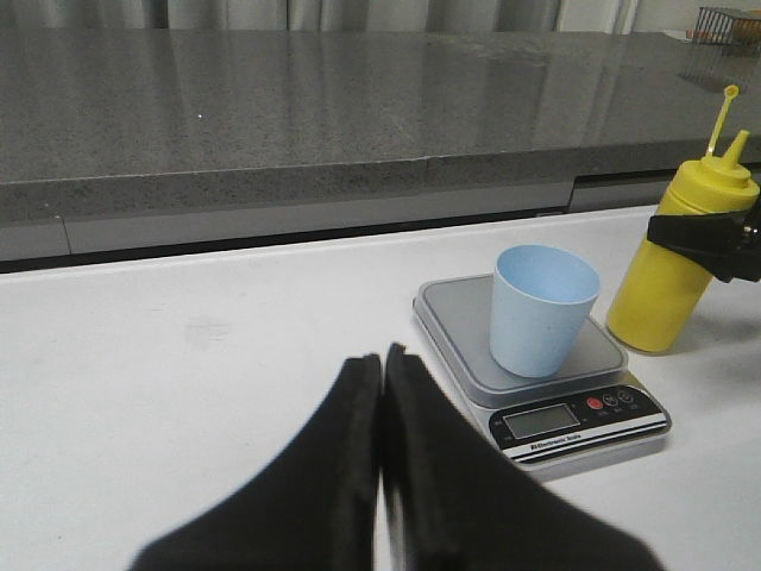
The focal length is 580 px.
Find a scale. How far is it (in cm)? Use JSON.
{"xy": [585, 416], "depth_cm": 44.4}
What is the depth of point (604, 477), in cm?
42.4
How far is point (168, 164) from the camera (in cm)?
58.7
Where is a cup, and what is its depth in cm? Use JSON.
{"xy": [532, 326], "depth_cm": 41.4}
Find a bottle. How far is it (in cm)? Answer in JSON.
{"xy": [664, 284], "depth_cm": 49.8}
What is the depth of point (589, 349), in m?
0.488
